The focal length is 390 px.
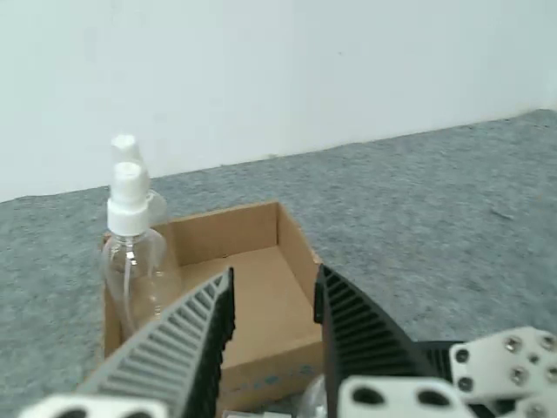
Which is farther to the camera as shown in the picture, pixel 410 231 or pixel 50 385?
pixel 410 231

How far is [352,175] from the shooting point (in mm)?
512

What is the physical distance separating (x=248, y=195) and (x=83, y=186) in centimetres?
20.2

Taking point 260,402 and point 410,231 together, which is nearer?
point 260,402

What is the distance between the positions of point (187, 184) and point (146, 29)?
0.575ft

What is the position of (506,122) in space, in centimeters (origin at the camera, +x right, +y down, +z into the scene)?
(36.5, -14.7, 62.7)

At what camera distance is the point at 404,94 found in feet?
1.939

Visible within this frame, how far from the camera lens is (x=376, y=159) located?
0.542 m

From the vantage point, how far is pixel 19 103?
413 mm

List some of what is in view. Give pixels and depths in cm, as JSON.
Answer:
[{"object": "box", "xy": [261, 295], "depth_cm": 35.2}]

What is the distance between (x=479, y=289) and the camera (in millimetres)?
370

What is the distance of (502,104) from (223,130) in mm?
483

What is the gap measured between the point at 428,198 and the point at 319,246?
162 mm

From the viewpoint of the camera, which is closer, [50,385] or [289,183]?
[50,385]

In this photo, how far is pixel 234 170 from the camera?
0.517 meters

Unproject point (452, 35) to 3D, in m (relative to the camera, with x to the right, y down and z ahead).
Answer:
(0.252, -0.257, 0.564)

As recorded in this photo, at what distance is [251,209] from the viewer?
0.365 meters

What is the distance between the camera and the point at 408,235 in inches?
16.84
